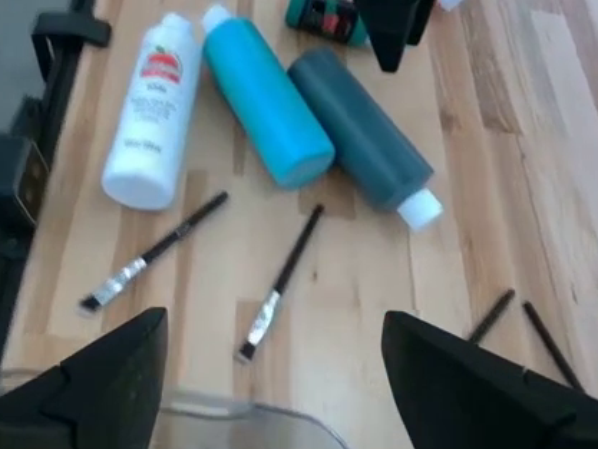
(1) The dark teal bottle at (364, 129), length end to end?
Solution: 0.161 m
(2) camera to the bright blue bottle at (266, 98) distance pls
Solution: 0.344 m
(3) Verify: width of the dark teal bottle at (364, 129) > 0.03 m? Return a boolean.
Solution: true
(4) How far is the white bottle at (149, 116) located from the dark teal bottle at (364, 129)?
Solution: 0.159 m
